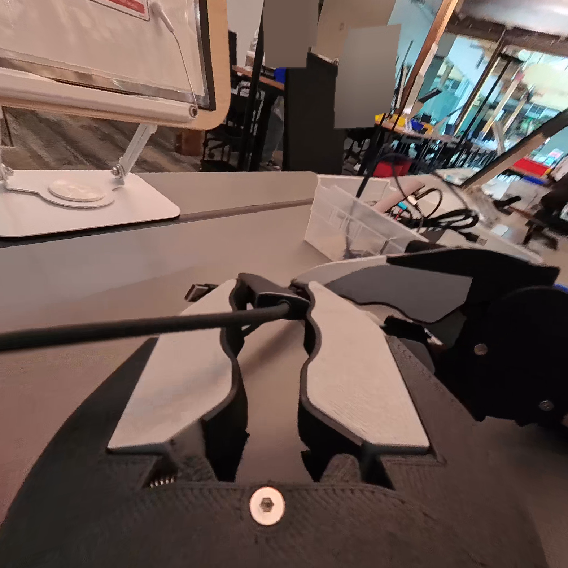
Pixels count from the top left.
closer to camera (the grey table @ x=117, y=257 vs the spot at pixel x=552, y=363): spot at pixel x=552, y=363
closer to camera (the spot at pixel x=331, y=184 vs the spot at pixel x=484, y=384): spot at pixel x=484, y=384
closer to camera (the spot at pixel x=277, y=218 vs the spot at pixel x=549, y=104): spot at pixel x=277, y=218
